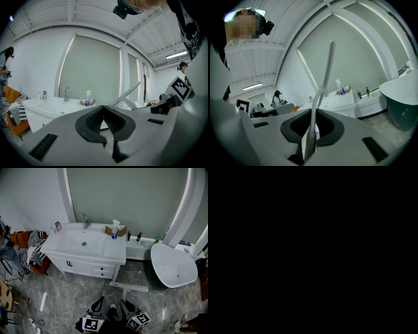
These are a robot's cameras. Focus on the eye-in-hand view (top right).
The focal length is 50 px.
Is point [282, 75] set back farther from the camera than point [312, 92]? Yes.
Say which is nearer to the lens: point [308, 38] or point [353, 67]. Looking at point [308, 38] and point [353, 67], the camera sits closer to point [353, 67].
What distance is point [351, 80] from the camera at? The z-distance from the camera to point [351, 80] is 85.2cm.
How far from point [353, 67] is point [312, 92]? The estimated distance from point [353, 67] to point [312, 92] is 110.4cm.
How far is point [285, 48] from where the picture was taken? In this image, the depth of point [285, 48] is roughly 138.1cm.
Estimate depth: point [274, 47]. The distance between the lens and point [274, 47] is 108.6cm.
